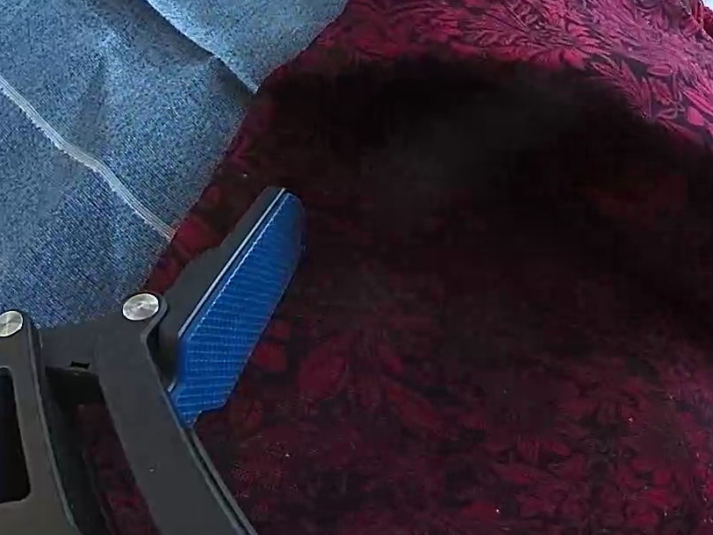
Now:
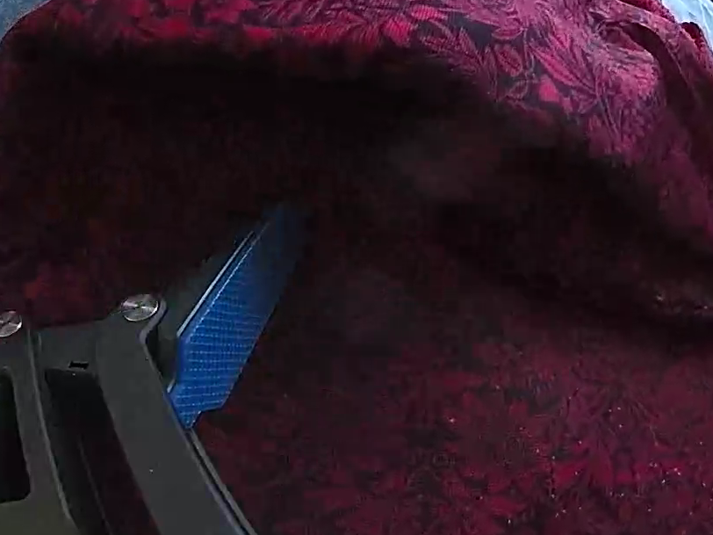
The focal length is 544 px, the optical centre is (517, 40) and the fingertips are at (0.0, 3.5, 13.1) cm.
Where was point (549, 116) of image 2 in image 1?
[697, 136]
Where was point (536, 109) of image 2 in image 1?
[685, 129]
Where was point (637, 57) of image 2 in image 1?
out of view
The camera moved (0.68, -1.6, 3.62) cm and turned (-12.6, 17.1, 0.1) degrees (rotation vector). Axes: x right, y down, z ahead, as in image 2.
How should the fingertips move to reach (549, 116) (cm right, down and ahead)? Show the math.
In image 1: (697, 136)
Lens distortion: too large to triangulate
Estimated depth ~ 13.6 cm
Right of the camera = (x - centre x) * depth / focal length = (549 - 517) * 13.6 / 544 = 0.8 cm
Down from the camera = (y - centre y) * depth / focal length = (116 - 40) * 13.6 / 544 = 1.9 cm
Offset = (right, down, depth) - fingertips = (0.8, 1.9, 13.6) - (0.0, 3.5, 13.1) = (0.8, -1.6, 0.5) cm
Between the fingers? maybe
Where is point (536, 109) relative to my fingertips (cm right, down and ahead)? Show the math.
In image 1: (685, 129)
Lens distortion: too large to triangulate
Estimated depth ~ 13.4 cm
Right of the camera = (x - centre x) * depth / focal length = (536 - 517) * 13.4 / 544 = 0.5 cm
Down from the camera = (y - centre y) * depth / focal length = (109 - 40) * 13.4 / 544 = 1.7 cm
Offset = (right, down, depth) - fingertips = (0.5, 1.7, 13.4) - (0.0, 3.5, 13.1) = (0.5, -1.8, 0.3) cm
Between the fingers? maybe
